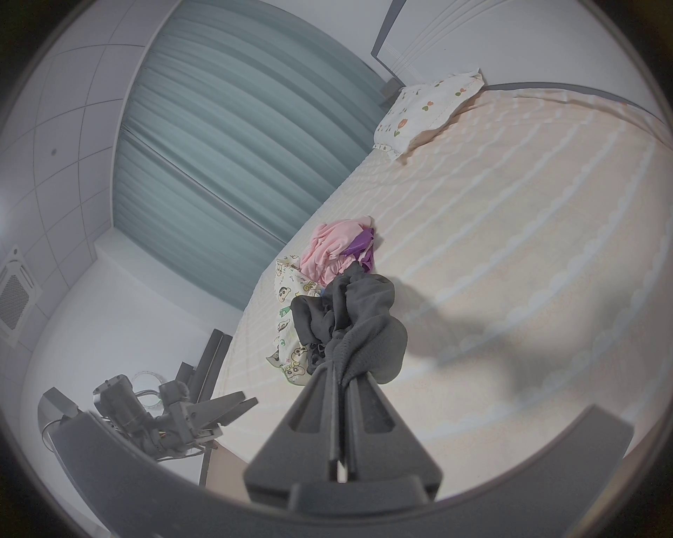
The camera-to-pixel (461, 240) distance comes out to 24 cm.
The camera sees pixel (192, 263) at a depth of 214 cm.
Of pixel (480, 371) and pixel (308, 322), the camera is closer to pixel (480, 371).
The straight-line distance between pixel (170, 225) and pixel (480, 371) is 281 cm.
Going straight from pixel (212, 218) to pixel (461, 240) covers 219 cm.
